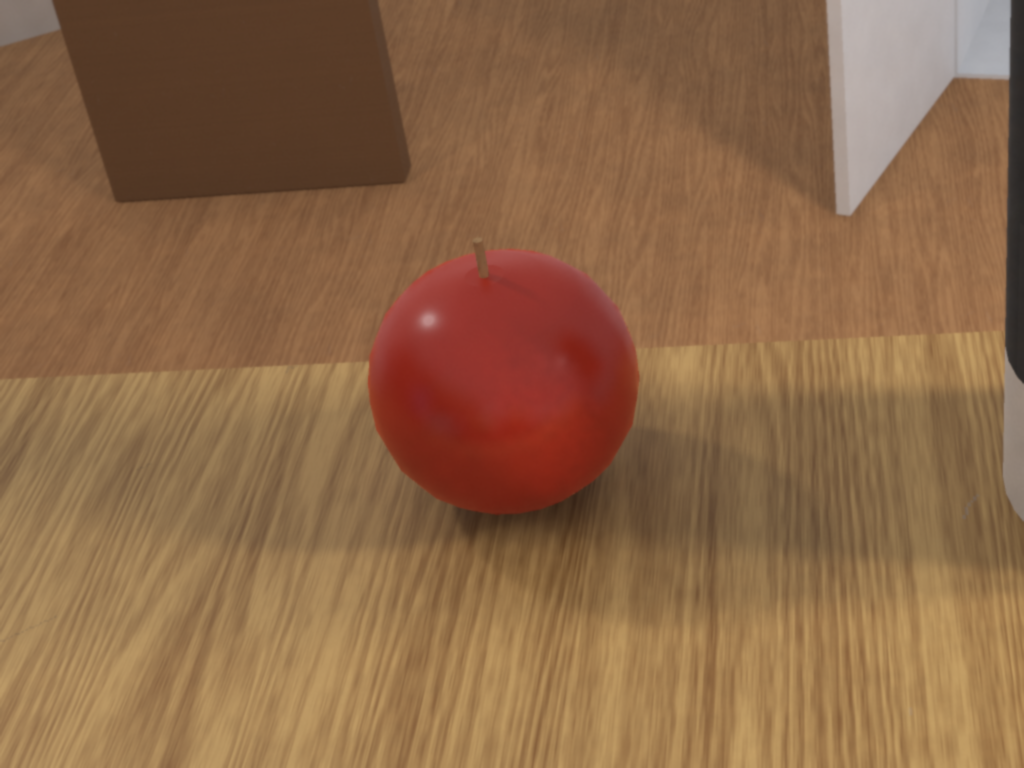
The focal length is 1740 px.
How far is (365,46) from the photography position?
5.998 feet

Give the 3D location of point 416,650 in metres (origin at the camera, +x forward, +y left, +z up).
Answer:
(0.416, 0.023, -0.064)

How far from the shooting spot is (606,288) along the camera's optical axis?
168.5cm

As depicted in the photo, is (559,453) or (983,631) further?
(559,453)

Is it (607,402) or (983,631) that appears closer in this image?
(983,631)

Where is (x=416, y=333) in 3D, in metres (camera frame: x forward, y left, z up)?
(0.422, 0.023, 0.012)

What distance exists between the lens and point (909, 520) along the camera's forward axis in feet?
1.40

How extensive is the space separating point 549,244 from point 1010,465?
4.458 ft

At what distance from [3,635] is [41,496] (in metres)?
0.06

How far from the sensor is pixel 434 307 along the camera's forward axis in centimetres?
42.4

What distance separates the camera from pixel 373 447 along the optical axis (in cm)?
48.6

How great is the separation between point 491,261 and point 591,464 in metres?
0.06

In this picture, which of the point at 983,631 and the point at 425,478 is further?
the point at 425,478

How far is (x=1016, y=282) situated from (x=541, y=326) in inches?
4.31

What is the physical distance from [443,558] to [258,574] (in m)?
0.05

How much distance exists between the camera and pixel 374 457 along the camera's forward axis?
0.48m

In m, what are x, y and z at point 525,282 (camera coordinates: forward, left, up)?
(0.425, -0.003, 0.025)

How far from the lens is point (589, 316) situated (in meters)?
0.42

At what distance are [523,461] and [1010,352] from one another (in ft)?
0.38

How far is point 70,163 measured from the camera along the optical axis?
2092 mm

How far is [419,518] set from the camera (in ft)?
1.50
